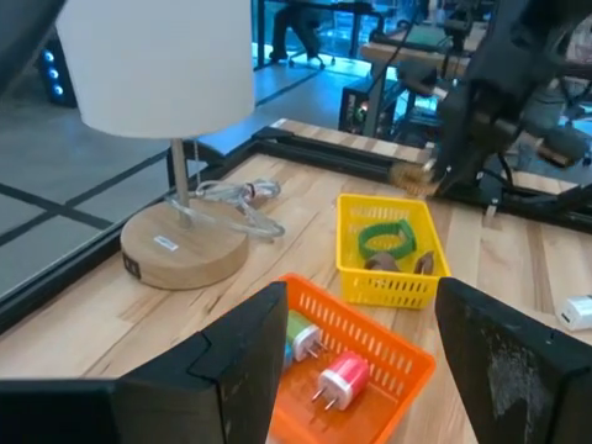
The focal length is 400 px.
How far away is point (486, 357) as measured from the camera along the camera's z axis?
76 mm

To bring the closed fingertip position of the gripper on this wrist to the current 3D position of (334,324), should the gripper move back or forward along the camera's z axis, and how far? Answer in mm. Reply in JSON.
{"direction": "forward", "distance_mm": 245}

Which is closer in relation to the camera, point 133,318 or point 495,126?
point 495,126

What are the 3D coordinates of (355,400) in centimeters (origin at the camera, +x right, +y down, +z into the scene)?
(5.0, 14.8, 32.7)

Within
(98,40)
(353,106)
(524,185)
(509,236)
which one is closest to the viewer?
(98,40)

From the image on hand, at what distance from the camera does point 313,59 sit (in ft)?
15.095

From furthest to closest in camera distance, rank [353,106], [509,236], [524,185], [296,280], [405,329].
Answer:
[353,106], [524,185], [509,236], [405,329], [296,280]

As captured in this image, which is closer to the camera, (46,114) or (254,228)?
(254,228)

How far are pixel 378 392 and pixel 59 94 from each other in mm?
3836

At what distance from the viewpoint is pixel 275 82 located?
4048mm

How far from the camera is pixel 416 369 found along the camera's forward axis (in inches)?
12.10

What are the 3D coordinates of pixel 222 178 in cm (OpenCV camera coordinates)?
(-11.6, -7.0, 65.6)

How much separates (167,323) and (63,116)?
346.6 cm

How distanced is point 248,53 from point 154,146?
107.74 inches

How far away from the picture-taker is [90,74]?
329 millimetres

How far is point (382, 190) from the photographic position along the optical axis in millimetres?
650

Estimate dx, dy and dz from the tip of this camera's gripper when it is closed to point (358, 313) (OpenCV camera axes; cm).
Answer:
(3.4, 5.8, 22.8)

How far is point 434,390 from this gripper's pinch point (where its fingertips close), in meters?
0.283

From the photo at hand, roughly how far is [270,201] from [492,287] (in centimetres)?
32.6

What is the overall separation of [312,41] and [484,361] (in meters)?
4.877

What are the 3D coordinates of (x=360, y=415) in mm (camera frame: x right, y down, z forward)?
(53, 156, 317)

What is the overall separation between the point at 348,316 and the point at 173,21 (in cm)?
27.2

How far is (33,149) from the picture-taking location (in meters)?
2.763

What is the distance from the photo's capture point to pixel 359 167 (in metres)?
0.685

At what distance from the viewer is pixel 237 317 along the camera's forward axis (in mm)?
80

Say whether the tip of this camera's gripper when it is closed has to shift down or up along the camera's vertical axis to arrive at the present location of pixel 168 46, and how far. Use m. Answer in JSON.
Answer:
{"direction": "up", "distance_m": 0.155}
